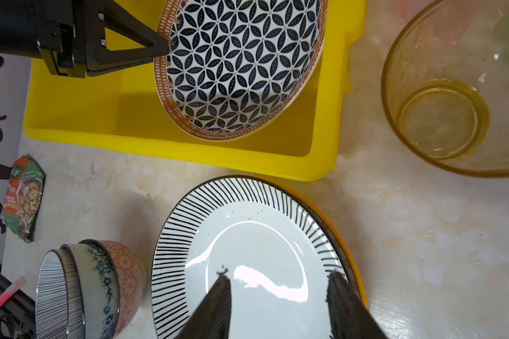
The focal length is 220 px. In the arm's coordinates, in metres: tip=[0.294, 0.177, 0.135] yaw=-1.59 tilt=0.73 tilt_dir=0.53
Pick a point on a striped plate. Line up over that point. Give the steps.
Striped plate: pixel (238, 228)
Spot straight below the gripper: (321, 244)
Gap right in the image ≈ -0.099 m
Gap up in the image ≈ 0.000 m
Image right, in the arm's axes = (cos(yaw), sin(yaw)) = (cos(-1.59), sin(-1.59)) = (-0.019, -1.000)
Image up, in the arm's axes = (-sin(yaw), cos(yaw)) = (1.000, -0.019)
Move = gap right · image right + gap up · image up = -0.099 · (-0.019, -1.000) + 0.000 · (1.000, -0.019) = (0.002, 0.099) m
Target = tip + move = (0.294, 0.177) + (0.002, 0.099) = (0.296, 0.276) m
Distance to move = √(0.002² + 0.099²) = 0.099 m
Already lined up (within 0.02 m)? 0.099 ≥ 0.02, so no
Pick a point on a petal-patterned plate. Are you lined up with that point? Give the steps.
Petal-patterned plate: pixel (242, 22)
Spot straight below the gripper: (321, 244)
Gap right in the image ≈ -0.089 m
Gap up in the image ≈ 0.214 m
Image right, in the arm's axes = (cos(yaw), sin(yaw)) = (cos(-1.59), sin(-1.59)) = (-0.019, -1.000)
Image up, in the arm's axes = (-sin(yaw), cos(yaw)) = (1.000, -0.019)
Move = gap right · image right + gap up · image up = -0.089 · (-0.019, -1.000) + 0.214 · (1.000, -0.019) = (0.216, 0.085) m
Target = tip + move = (0.294, 0.177) + (0.216, 0.085) = (0.510, 0.262) m
Distance to move = √(0.216² + 0.085²) = 0.232 m
Lined up (within 0.02 m)? 0.232 ≥ 0.02, so no
